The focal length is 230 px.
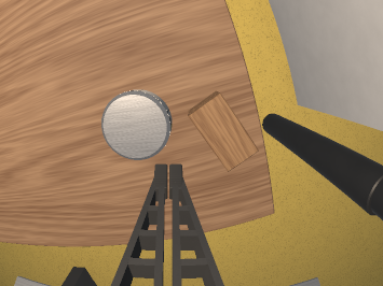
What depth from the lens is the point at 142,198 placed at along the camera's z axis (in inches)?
12.93

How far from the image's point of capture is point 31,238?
0.36m

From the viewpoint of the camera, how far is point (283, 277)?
1.25 meters

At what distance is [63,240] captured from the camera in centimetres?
35.9

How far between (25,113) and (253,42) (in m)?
0.85

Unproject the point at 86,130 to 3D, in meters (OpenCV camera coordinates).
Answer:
(-0.145, -0.014, 0.299)

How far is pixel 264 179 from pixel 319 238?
3.934 ft

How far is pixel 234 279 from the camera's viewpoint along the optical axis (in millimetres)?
1230

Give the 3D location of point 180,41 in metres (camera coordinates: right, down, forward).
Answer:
(-0.012, -0.126, 0.268)

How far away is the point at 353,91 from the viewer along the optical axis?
20.56 inches

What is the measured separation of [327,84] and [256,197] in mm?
536

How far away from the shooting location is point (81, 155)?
0.31 m

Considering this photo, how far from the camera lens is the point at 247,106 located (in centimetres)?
29.2

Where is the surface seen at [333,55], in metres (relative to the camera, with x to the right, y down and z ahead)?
(0.424, -0.231, 0.554)

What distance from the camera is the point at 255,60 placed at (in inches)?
34.87
